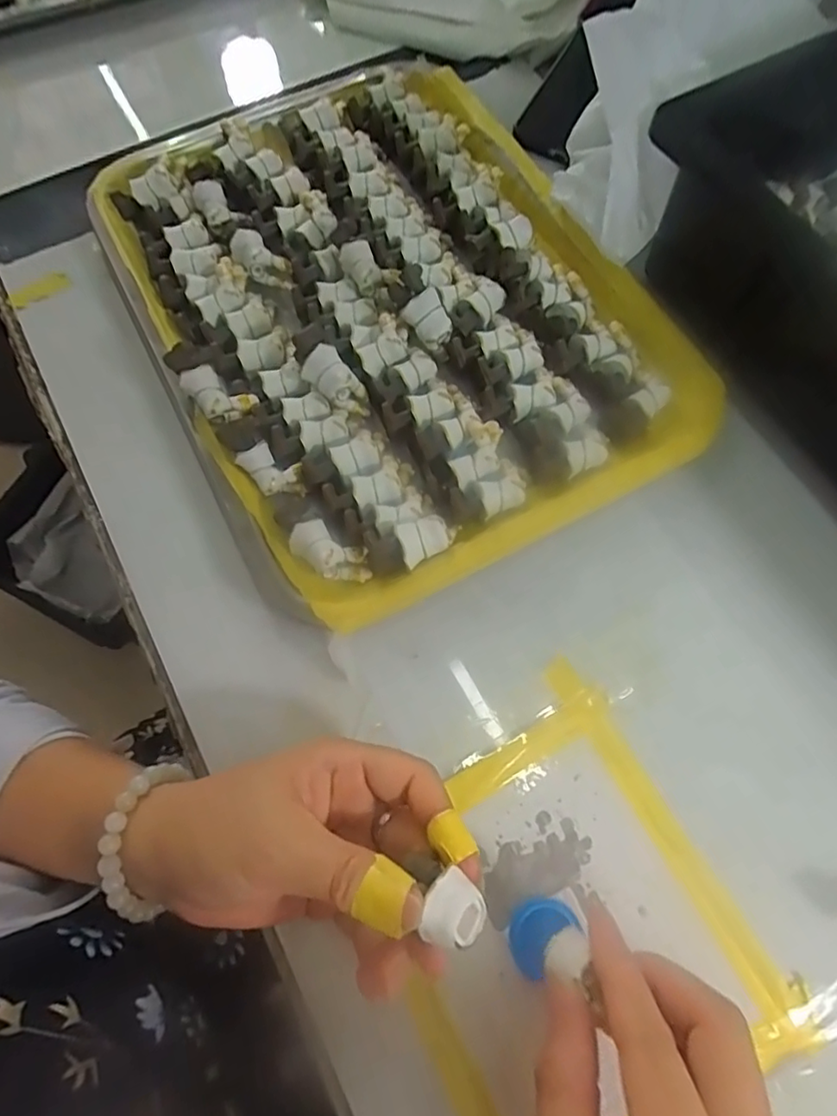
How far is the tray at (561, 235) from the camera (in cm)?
33.7
